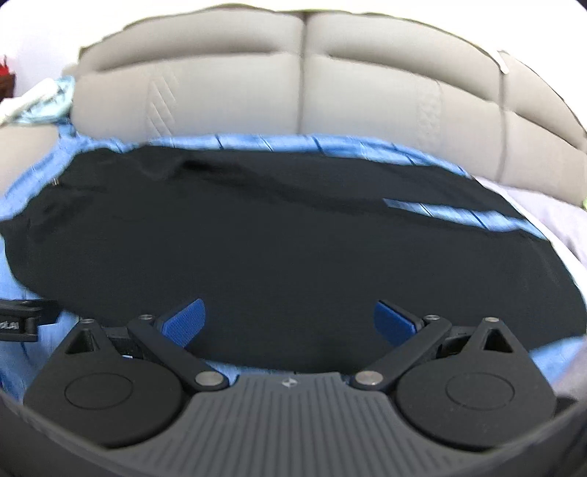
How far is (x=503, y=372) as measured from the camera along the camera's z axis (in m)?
0.046

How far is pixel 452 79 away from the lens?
57.0 centimetres

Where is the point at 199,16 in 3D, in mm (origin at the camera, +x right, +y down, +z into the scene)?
(-243, -571, 501)

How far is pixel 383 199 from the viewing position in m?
0.402

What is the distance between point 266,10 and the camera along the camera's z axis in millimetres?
519

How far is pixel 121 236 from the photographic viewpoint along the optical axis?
0.970ft

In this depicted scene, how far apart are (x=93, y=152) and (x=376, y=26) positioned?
77.6 cm

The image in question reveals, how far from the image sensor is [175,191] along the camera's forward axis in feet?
1.141

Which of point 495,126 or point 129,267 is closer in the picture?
point 129,267

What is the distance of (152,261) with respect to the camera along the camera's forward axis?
0.274 metres

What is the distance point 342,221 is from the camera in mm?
349

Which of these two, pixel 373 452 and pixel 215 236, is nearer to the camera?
pixel 373 452

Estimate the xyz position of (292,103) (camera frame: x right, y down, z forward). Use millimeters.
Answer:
(1, -322, 604)

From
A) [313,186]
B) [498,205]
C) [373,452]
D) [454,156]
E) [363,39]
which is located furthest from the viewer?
[454,156]

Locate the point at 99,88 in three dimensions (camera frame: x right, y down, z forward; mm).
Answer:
(-560, -424, 550)

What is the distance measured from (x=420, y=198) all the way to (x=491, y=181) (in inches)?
18.64

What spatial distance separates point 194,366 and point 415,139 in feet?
2.293

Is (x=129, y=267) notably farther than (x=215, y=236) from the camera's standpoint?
No

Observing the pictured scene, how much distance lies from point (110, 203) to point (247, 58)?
488mm

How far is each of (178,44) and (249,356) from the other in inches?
28.72

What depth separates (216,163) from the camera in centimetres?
39.8

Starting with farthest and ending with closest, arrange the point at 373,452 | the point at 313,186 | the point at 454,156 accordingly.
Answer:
1. the point at 454,156
2. the point at 313,186
3. the point at 373,452

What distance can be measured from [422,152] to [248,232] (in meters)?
0.529
